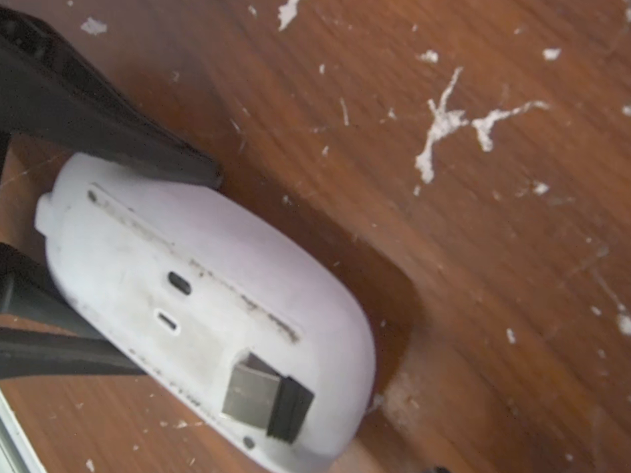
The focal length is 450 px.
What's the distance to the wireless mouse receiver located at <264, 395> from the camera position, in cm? 10.6
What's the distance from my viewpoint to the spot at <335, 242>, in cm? 12.7
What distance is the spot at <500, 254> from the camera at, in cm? 11.0
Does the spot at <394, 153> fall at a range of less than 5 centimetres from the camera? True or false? false
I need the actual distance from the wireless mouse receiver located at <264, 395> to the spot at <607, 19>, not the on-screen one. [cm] 10.9
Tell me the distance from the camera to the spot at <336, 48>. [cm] 12.5
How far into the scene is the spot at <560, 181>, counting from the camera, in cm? 10.5
